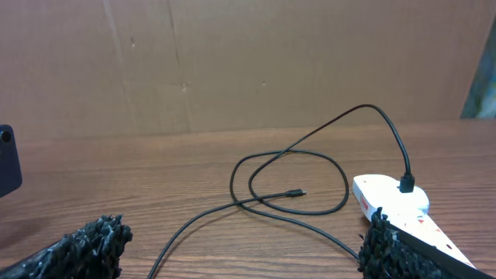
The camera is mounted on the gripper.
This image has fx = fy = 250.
- If a caption for this image read 'the connector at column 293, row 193 is on the left, the phone is on the right', would the caption contain an error?
- Yes.
- Suppose a robot must pull the phone, not push it, so it ends up further off-centre in the image. Which side of the phone should the gripper hold, right or left?
- Left.
